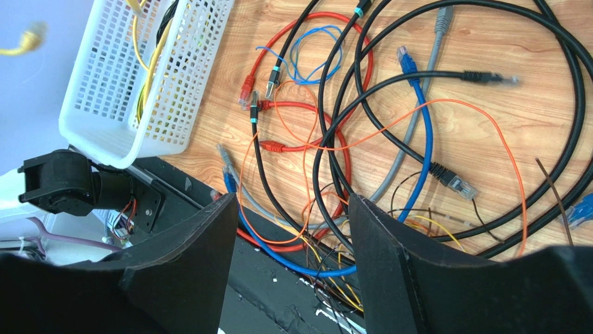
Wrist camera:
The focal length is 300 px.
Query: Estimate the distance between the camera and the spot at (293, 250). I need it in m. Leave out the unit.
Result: 0.350
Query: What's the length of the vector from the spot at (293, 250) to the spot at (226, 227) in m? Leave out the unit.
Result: 0.238
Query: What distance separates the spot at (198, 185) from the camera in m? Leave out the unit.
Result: 0.477
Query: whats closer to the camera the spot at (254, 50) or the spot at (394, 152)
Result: spot at (394, 152)
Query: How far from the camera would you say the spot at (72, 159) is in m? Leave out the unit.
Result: 0.437
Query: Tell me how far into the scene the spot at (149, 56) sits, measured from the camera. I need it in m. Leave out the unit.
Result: 0.576
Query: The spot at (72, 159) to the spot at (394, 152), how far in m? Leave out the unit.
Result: 0.448
